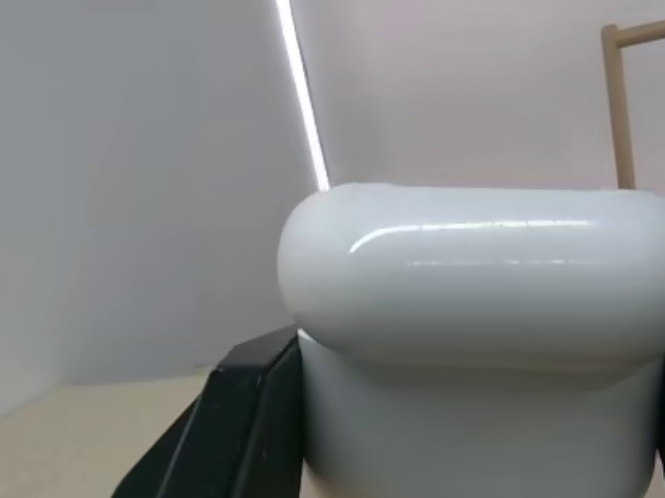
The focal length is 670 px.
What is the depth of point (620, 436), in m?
0.09
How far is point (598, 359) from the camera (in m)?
0.08
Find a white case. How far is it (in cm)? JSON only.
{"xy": [494, 358], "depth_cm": 7.8}
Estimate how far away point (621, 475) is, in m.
0.09
